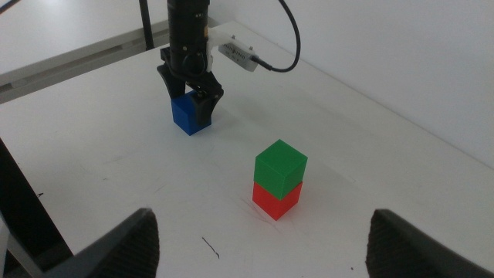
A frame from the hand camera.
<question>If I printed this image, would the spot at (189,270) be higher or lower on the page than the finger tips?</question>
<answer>In the image, the spot at (189,270) appears lower than the finger tips.</answer>
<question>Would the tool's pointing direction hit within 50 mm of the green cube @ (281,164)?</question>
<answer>No.</answer>
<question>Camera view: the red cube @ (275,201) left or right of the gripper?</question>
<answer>From the hand's current position, the red cube @ (275,201) is to the right.</answer>
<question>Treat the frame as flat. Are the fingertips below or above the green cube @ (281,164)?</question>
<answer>The fingertips appear below the green cube @ (281,164) in the frame.</answer>
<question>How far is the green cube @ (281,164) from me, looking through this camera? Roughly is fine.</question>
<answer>The range from the camera to the green cube @ (281,164) is 455 mm.</answer>
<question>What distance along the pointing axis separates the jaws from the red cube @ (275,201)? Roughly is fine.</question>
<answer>To be level with the red cube @ (275,201), the gripper must still advance 329 mm.</answer>
